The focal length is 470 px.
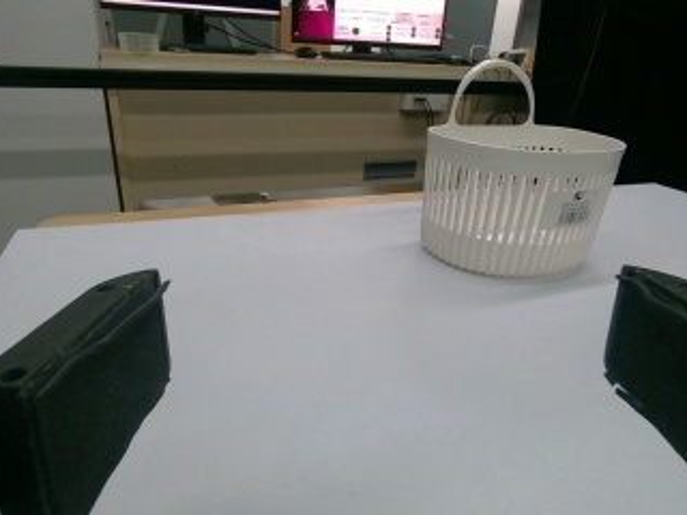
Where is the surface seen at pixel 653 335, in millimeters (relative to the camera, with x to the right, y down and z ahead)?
(54, 14, 81)

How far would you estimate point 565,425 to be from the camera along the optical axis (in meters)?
0.223

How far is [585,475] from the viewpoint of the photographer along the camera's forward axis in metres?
0.196

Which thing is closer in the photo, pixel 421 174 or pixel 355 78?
pixel 355 78

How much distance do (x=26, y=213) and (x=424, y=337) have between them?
1354 mm

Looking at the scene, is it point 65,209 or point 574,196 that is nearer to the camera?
point 574,196

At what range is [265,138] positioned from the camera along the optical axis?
1480 millimetres

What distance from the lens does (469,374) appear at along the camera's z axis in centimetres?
25.5

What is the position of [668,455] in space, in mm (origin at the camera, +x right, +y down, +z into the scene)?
(145, 89, 208)

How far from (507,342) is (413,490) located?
0.132 meters

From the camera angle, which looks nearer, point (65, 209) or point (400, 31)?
point (65, 209)

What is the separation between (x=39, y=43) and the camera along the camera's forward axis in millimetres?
1130

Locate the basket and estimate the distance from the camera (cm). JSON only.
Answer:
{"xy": [514, 198], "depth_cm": 33.6}

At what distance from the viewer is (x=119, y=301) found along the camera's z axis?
77 mm

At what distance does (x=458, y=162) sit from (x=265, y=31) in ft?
5.987

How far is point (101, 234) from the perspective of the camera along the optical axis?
407mm

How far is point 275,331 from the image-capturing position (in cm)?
28.3

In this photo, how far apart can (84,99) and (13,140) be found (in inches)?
8.10
